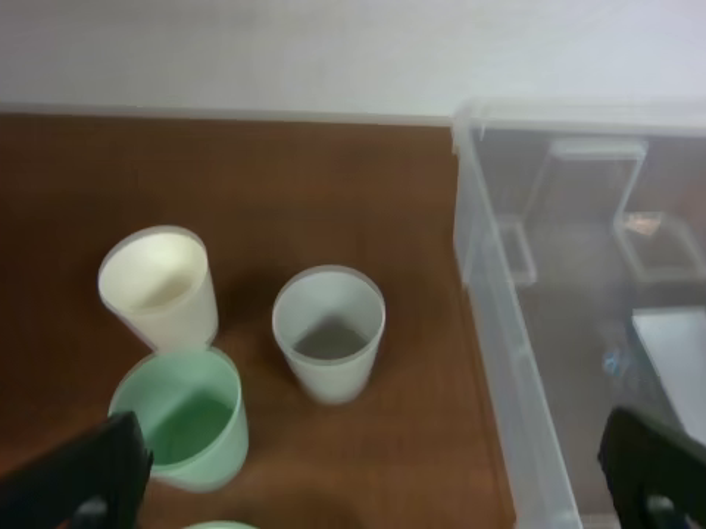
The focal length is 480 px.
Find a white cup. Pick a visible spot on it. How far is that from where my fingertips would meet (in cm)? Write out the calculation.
Where the fingertips would meet: pixel (375, 434), depth ≈ 9.5 cm
White cup: pixel (153, 278), depth ≈ 38.5 cm
Forward = object depth − fingertip depth = 38.5 − 9.5 = 29.0 cm
Right of the fingertips ≈ -18.2 cm
Down from the fingertips ≈ -2.3 cm
Total distance = √(forward² + right² + down²) = √(29.0² + (-18.2)² + (-2.3)²) = 34.3 cm
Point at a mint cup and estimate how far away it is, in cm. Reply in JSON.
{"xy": [180, 388], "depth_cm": 32.9}
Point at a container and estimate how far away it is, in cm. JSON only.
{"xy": [650, 229], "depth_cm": 50.0}
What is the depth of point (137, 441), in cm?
9.2
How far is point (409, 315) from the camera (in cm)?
42.7
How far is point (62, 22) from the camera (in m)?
0.526
